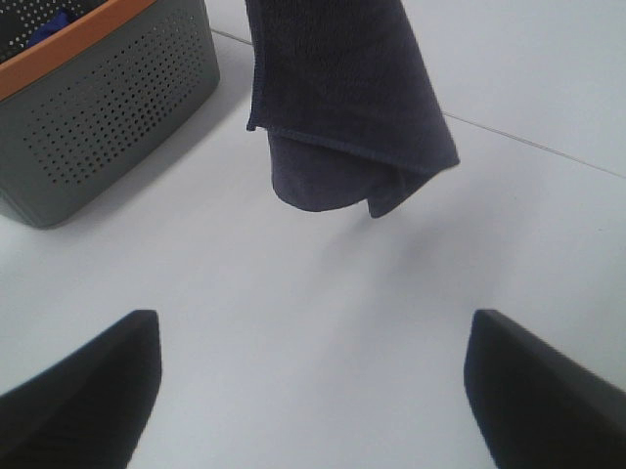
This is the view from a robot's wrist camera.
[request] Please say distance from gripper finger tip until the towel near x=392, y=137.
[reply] 23.4 centimetres.
